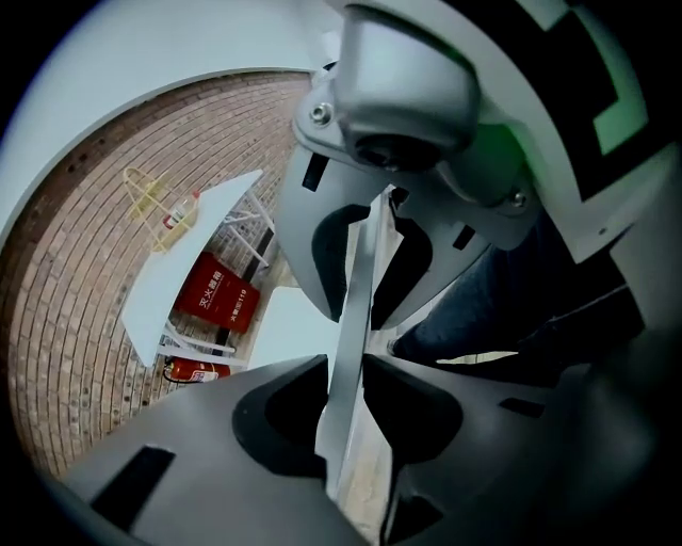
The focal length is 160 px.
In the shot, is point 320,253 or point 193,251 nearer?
point 320,253

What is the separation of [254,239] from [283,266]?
36.2 centimetres

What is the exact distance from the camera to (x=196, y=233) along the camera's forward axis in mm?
429

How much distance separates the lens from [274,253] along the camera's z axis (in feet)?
4.527

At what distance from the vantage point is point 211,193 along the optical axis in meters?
0.604

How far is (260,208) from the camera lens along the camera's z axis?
739 millimetres

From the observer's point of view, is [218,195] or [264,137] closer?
[218,195]

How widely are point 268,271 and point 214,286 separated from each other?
0.520 meters

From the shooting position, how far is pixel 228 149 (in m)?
0.861

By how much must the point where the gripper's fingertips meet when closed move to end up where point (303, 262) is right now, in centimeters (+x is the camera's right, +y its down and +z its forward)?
(-3.8, -6.3, 0.6)

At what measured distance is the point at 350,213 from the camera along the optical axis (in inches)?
3.88

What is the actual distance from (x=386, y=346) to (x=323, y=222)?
90.4cm

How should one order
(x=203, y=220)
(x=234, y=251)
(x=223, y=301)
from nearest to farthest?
(x=203, y=220) < (x=223, y=301) < (x=234, y=251)

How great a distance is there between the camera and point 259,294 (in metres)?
1.171

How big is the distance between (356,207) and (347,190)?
0.012m

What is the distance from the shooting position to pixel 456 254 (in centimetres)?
9.5

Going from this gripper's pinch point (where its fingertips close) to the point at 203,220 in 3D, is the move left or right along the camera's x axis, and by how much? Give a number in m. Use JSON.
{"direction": "left", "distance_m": 0.523}

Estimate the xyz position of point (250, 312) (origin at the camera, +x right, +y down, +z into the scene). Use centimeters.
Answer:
(-68.7, 28.0, 108.8)

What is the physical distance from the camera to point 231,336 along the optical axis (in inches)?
41.12

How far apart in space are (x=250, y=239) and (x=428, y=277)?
1.442m

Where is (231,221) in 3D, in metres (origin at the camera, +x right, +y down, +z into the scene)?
(-0.681, -0.331, 0.843)

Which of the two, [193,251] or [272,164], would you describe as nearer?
[193,251]

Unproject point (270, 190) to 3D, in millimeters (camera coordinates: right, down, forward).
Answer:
(-719, -835, 1396)

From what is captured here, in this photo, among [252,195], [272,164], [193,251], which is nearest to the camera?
[193,251]

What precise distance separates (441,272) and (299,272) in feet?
0.340

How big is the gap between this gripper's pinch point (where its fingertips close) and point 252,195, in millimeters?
829

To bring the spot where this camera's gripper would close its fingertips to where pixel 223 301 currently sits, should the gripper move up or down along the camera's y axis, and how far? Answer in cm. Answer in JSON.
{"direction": "down", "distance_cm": 10.6}
